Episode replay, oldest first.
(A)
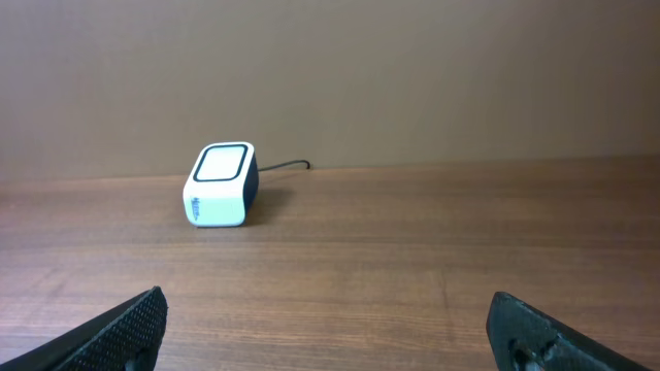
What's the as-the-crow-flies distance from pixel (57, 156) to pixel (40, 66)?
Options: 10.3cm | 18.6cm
18.6cm
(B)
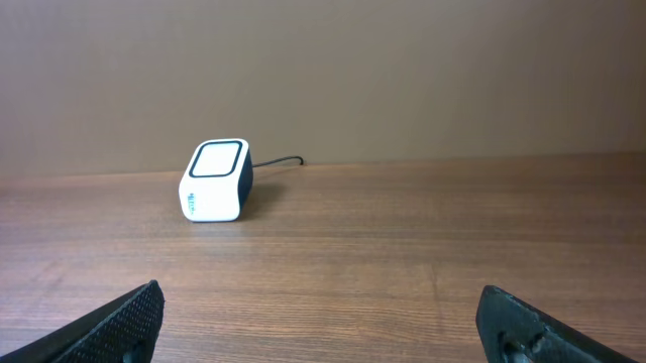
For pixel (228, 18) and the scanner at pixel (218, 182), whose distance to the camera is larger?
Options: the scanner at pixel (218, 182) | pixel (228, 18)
pixel (228, 18)
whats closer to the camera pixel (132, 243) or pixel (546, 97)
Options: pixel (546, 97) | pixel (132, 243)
pixel (132, 243)
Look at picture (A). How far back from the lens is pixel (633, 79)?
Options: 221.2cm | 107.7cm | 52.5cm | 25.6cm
52.5cm
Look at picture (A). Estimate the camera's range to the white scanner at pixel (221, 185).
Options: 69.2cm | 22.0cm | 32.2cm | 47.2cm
47.2cm
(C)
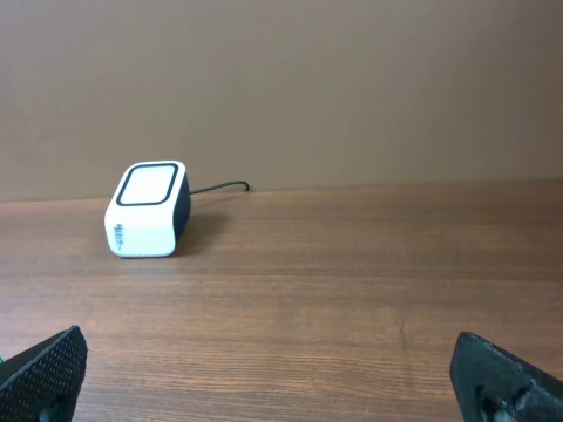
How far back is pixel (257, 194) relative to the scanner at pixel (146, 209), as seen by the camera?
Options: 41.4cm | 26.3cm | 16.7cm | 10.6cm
16.7cm
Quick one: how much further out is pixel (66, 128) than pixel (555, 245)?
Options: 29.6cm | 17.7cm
17.7cm
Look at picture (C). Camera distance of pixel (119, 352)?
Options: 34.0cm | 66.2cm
34.0cm
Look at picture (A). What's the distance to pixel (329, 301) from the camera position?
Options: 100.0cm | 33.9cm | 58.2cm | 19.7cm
33.9cm
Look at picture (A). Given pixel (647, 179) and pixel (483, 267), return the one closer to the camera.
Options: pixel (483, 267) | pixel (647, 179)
pixel (483, 267)
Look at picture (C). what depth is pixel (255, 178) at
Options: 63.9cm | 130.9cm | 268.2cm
63.9cm
